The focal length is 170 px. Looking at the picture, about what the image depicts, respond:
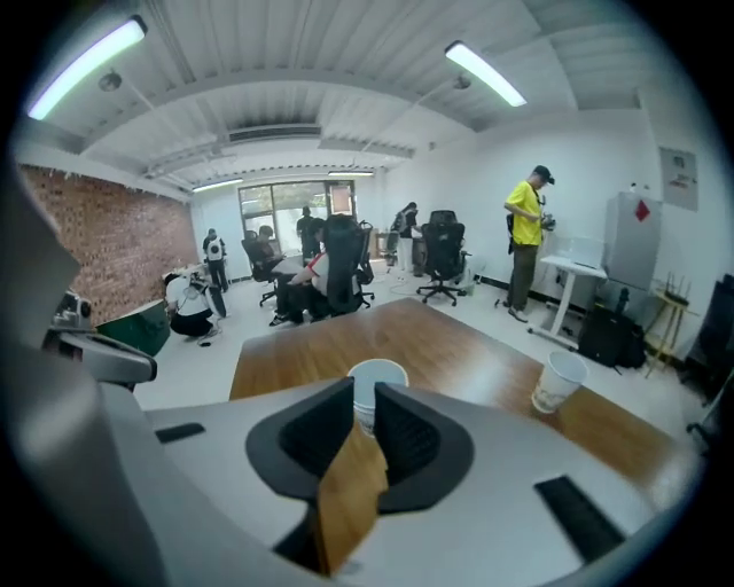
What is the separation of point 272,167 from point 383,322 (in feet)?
17.19

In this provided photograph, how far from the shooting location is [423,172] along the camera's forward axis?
3545mm

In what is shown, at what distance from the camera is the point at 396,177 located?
4.44m

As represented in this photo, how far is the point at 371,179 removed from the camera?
4921 millimetres

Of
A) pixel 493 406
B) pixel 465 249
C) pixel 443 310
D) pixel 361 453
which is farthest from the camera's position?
pixel 465 249

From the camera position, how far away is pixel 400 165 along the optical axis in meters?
4.18

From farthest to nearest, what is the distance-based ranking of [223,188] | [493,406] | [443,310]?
[223,188] > [443,310] > [493,406]

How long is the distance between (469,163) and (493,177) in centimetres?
60.0

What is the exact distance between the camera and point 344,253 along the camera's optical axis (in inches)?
51.21

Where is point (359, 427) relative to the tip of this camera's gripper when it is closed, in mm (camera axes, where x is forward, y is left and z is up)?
(120, 1, -153)

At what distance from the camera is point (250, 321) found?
7.110 ft

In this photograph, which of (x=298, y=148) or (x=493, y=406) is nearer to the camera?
(x=493, y=406)

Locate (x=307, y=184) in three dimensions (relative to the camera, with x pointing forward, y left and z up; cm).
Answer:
(442.9, 164.2, 313.1)

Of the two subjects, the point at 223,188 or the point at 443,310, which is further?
the point at 223,188

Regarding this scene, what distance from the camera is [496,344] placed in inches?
14.07

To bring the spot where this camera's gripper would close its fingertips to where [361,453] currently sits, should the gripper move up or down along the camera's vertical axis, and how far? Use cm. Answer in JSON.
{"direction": "down", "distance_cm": 17.0}

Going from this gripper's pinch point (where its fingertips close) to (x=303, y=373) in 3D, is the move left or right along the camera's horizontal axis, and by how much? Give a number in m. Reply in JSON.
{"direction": "left", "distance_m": 0.124}

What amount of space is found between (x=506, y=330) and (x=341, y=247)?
6.101 ft

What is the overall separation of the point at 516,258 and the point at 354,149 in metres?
3.69

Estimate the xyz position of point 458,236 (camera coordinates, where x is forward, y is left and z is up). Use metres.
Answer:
(1.794, -1.064, 0.632)

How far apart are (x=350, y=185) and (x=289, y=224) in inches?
86.28

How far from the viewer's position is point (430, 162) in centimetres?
329.3

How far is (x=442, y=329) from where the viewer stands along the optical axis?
0.45 m

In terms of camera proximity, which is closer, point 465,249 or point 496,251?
point 496,251

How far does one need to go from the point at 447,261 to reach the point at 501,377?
184.9 cm

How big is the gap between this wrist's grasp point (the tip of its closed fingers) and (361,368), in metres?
0.12

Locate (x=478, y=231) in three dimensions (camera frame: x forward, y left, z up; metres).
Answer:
(2.739, -2.076, 1.113)
